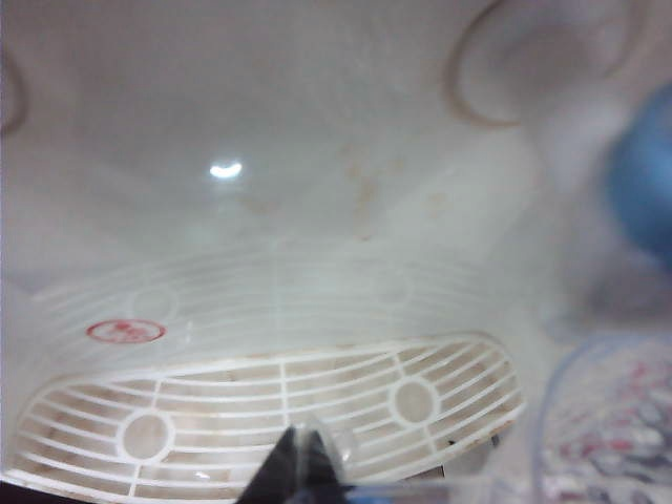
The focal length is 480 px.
Does point [168, 126] or point [185, 318] sit farther from the camera? Answer in a sentence. Point [185, 318] is more distant.
How far apart, point to point, are point [168, 126] and point [7, 44] (centimetres)? Tell me briefly. Somewhere around 2.6 centimeters.
Is distance camera to point [152, 280] smaller than 25 centimeters? Write 1 for yes and 0 for no. 1
Find the depth of point [201, 98]. Answer in centimetres. Answer in a sentence. It's 8.4 centimeters away.
am i right that point [7, 44] is further from camera than point [506, 217]
Write 1 for yes and 0 for no. 0
Depth to point [118, 402], please. Answer in centimetres. Tell me briefly. Estimated at 21.4 centimeters.
